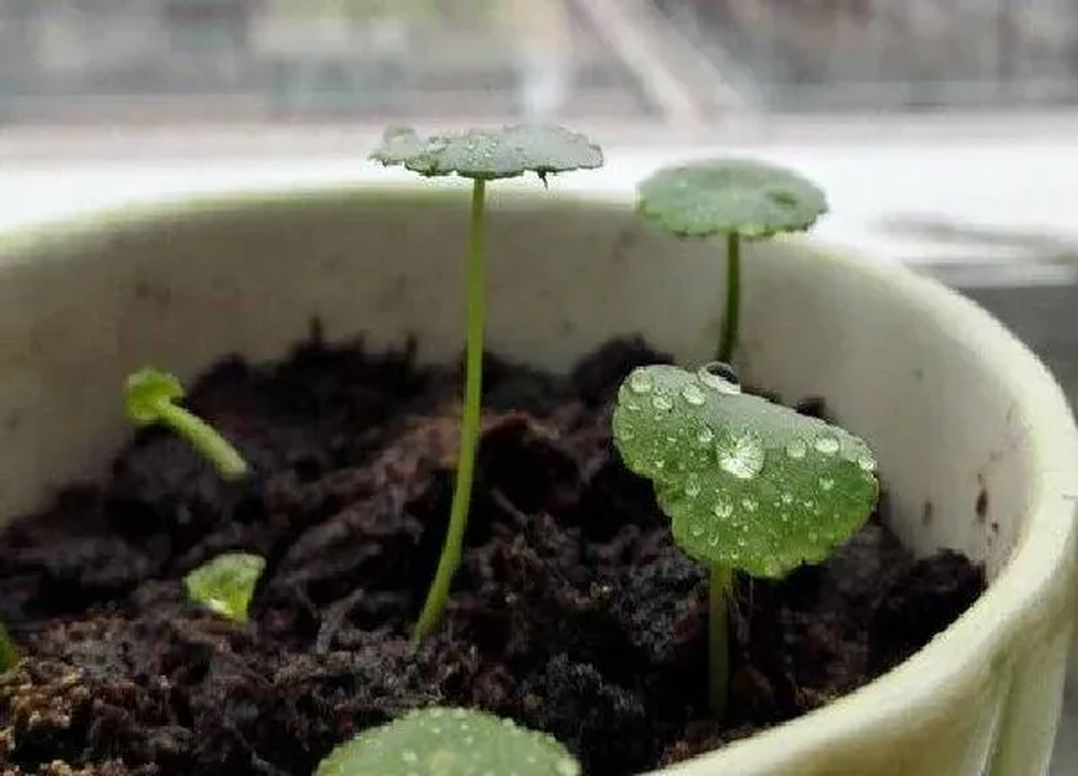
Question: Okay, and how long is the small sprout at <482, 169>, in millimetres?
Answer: 38

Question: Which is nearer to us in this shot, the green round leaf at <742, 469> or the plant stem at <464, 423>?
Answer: green round leaf

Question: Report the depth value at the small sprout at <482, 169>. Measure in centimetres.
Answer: 15.5

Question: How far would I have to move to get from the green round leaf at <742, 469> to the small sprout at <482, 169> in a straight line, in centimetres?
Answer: 2.9

